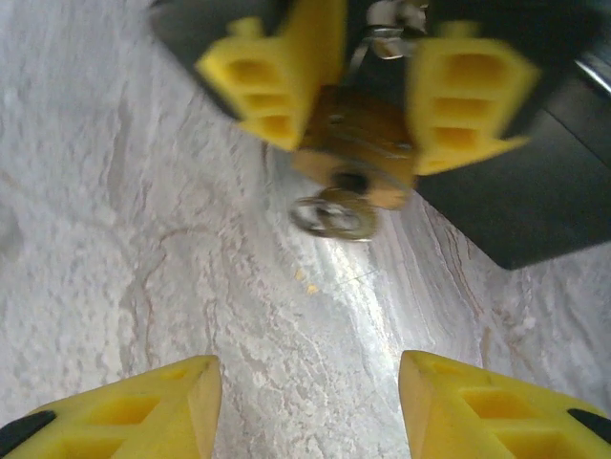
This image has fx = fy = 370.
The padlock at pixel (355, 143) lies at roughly 87 mm from the camera.
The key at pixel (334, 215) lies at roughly 84 mm from the camera.
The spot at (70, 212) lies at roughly 126 mm from the camera.
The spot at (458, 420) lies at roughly 61 mm from the camera.
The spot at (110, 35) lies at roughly 154 mm from the camera.
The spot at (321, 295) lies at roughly 147 mm from the camera.
